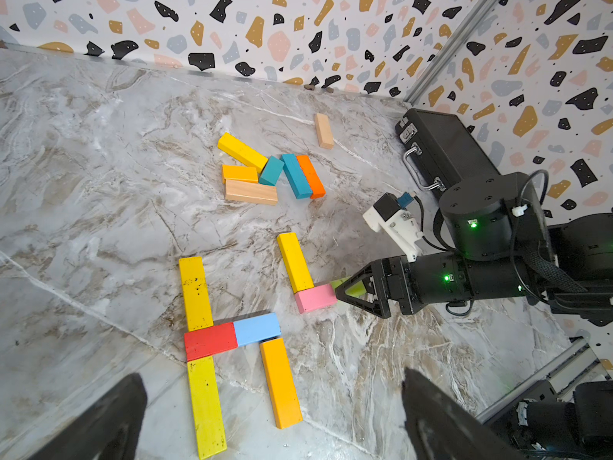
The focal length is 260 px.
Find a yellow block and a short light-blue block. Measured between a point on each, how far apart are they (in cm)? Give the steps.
Yellow block: at (286, 406), depth ≈ 30.5 cm
Short light-blue block: at (258, 328), depth ≈ 33.4 cm
Difference across the image ≈ 8.3 cm
Depth difference = 33.4 − 30.5 = 2.9 cm
Distance = √(difference across the image² + depth difference²) = √(8.3² + 2.9²) = 8.8 cm
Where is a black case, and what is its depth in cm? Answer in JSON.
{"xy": [453, 159], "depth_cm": 60.1}
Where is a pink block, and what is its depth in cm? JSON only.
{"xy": [317, 298], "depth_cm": 38.2}
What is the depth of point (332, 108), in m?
0.657
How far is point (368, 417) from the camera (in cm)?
34.4
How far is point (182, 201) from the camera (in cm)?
39.8
